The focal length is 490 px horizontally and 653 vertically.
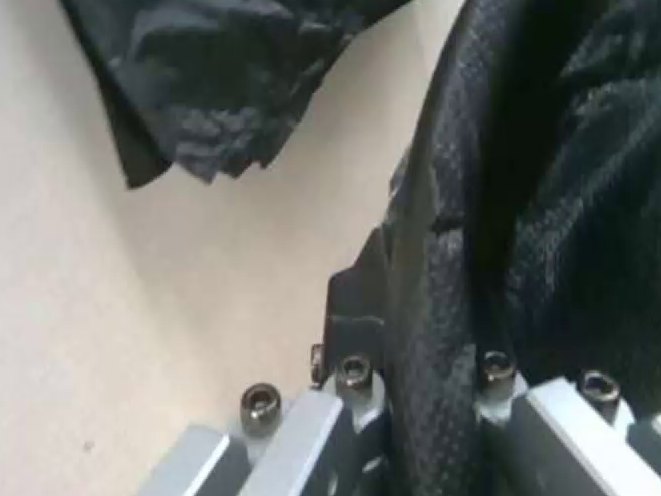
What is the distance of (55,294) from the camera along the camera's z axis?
1.077ft

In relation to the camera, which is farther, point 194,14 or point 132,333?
point 132,333

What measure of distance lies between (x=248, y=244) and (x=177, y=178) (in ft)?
0.231

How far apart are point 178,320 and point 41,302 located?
0.090 metres

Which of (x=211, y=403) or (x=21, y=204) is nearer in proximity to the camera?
(x=21, y=204)

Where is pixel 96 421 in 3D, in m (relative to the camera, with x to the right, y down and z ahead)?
(-0.162, 0.090, 0.353)

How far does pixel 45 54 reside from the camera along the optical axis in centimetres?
30.7

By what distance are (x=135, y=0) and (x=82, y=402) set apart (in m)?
0.206

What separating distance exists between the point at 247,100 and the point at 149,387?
18.0 cm

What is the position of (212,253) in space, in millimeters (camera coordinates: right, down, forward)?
(-91, 4, 386)

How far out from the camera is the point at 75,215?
1.077ft

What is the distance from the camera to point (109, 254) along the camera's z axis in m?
0.343

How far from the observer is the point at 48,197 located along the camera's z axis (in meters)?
0.318

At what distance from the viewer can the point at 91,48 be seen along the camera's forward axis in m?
0.251

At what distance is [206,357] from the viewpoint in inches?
15.54

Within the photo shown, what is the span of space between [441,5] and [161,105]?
331mm

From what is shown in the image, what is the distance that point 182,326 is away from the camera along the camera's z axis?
0.380 m

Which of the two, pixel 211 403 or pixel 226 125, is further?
pixel 211 403

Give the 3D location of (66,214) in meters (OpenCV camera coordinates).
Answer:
(-0.170, -0.016, 0.326)

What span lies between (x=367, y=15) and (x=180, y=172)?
163 millimetres

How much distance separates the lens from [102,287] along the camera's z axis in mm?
344
